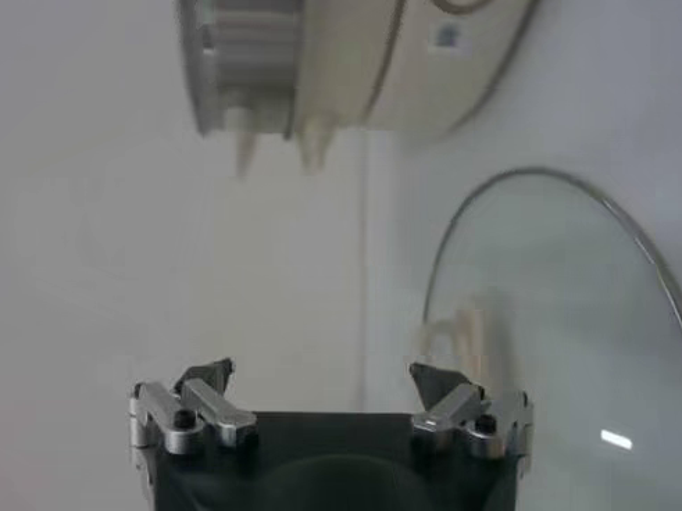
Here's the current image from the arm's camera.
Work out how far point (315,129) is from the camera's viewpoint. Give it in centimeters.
34.6 cm

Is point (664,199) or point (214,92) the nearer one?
point (664,199)

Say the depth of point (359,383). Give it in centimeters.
69.8 cm

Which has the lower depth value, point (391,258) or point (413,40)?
point (413,40)

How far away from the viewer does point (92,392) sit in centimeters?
62.4 cm

